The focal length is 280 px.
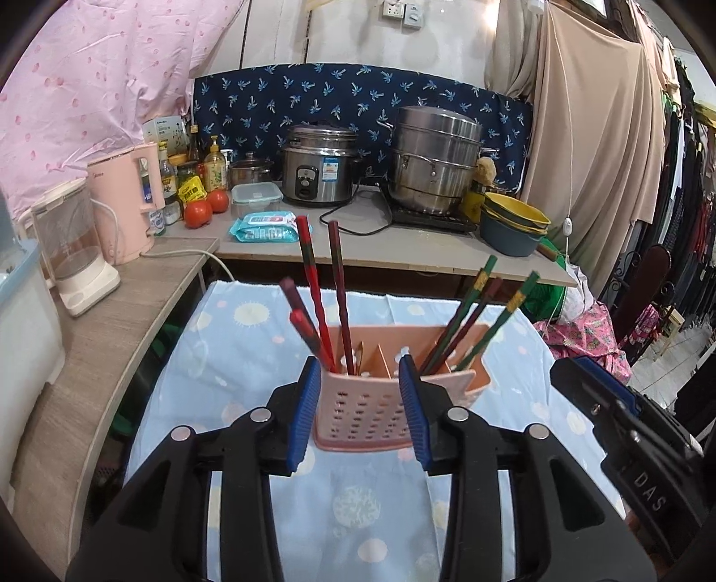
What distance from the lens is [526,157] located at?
91.4 centimetres

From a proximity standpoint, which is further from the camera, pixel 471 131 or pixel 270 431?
pixel 471 131

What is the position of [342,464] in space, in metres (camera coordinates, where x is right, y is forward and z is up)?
(-0.019, 0.267, -0.197)

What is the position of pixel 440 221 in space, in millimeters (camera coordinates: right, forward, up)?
(247, 794, 208)

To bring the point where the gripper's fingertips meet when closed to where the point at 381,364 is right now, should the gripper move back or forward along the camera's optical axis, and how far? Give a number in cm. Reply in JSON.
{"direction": "forward", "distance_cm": 13.4}

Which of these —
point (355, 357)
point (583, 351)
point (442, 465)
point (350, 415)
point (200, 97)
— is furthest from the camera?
point (200, 97)

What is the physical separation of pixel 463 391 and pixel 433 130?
68.1cm

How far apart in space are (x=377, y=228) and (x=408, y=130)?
0.311 metres

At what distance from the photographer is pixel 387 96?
2.829 ft

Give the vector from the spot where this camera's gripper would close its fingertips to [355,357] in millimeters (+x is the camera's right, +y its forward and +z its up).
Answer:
(-3, 143, -33)

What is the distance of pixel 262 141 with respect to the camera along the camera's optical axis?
97.0 cm

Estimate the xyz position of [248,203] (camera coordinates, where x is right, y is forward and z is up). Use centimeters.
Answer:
(-30.0, 68.2, 23.6)

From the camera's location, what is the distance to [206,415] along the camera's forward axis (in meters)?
0.279

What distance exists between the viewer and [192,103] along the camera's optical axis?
798 millimetres

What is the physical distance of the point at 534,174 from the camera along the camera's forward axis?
0.925 metres

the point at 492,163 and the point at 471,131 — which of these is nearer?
the point at 471,131

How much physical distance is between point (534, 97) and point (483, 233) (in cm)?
74.0

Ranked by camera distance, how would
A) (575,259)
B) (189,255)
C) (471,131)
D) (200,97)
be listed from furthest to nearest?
(575,259)
(200,97)
(471,131)
(189,255)

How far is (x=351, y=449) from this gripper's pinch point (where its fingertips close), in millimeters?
211

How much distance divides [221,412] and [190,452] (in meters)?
0.282

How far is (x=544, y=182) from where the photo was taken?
3.040ft

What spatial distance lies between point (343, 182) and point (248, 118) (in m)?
0.532

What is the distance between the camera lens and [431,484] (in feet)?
0.828

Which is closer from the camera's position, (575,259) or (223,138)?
(223,138)

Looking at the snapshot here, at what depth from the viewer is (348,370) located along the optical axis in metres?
0.269

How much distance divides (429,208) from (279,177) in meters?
0.572

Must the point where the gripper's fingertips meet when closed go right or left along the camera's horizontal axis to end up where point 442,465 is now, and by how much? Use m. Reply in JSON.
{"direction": "right", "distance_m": 0.025}
